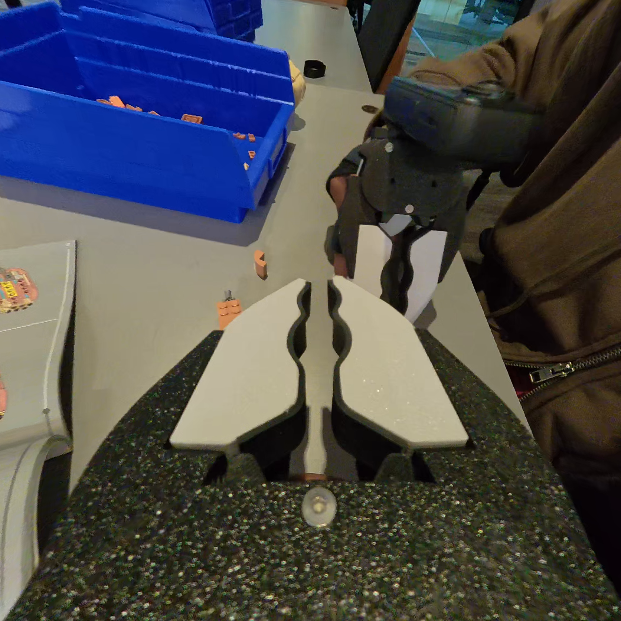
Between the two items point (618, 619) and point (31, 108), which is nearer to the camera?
point (618, 619)

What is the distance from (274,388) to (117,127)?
0.278m

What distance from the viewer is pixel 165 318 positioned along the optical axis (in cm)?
24.8

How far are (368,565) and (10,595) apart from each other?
18.6 cm

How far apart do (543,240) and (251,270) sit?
0.871 feet

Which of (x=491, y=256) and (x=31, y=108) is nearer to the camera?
(x=31, y=108)

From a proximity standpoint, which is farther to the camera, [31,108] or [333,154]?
[333,154]

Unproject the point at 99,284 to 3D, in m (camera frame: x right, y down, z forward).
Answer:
(-0.178, -0.022, 0.260)

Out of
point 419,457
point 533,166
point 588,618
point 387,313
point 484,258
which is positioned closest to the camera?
point 588,618

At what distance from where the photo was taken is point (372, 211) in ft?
0.687

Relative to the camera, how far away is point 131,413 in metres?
0.073

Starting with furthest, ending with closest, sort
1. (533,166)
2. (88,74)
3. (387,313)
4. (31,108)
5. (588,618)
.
1. (88,74)
2. (533,166)
3. (31,108)
4. (387,313)
5. (588,618)

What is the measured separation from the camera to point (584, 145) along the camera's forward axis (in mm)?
241

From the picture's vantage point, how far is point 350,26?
3.698ft

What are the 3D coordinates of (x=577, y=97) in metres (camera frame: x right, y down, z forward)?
(0.241, -0.192, 0.255)

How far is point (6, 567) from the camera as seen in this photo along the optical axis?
13.9 centimetres

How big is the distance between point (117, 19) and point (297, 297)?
18.38 inches

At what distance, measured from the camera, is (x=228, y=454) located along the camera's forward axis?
0.209 ft

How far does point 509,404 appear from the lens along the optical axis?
0.774 ft

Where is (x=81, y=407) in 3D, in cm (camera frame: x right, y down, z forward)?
(-15.0, 6.4, 20.5)

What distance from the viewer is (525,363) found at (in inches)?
10.17

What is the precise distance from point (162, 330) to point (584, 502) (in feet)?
1.118

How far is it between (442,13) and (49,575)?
633.4 centimetres
